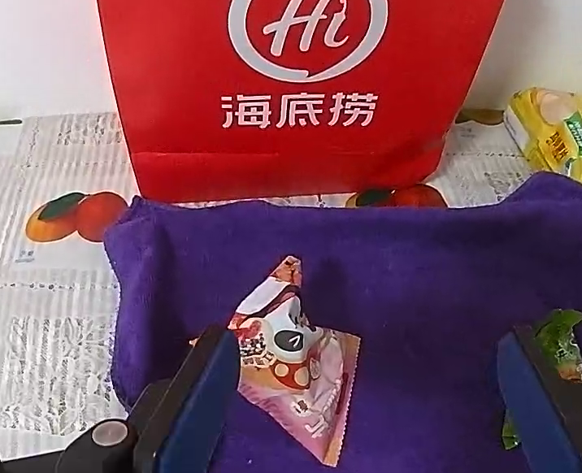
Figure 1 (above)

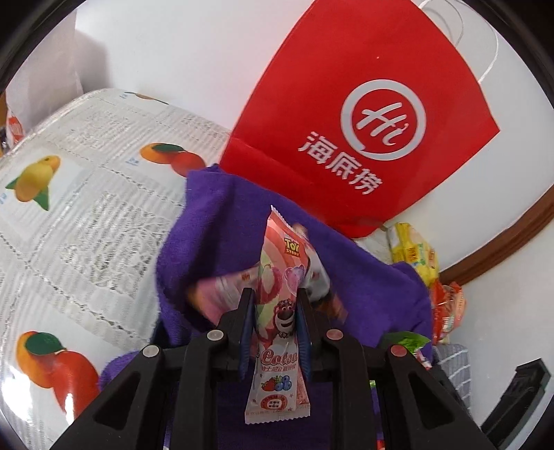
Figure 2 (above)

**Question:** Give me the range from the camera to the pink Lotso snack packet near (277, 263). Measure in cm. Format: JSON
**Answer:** {"estimate_cm": 11.2}

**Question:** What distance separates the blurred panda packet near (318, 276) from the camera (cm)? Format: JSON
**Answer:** {"estimate_cm": 12.6}

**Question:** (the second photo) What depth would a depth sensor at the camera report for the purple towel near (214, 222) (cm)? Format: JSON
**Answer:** {"estimate_cm": 15.6}

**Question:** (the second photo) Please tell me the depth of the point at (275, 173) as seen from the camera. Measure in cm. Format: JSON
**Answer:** {"estimate_cm": 22.0}

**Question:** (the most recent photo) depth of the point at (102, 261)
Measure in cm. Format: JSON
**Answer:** {"estimate_cm": 11.9}

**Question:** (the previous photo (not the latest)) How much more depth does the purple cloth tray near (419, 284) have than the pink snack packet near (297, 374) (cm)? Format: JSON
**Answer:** {"estimate_cm": 8.8}

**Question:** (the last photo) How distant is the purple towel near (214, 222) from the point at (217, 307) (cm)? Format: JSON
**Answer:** {"estimate_cm": 6.5}

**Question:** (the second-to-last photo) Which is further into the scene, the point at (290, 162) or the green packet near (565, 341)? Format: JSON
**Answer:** {"estimate": "point at (290, 162)"}

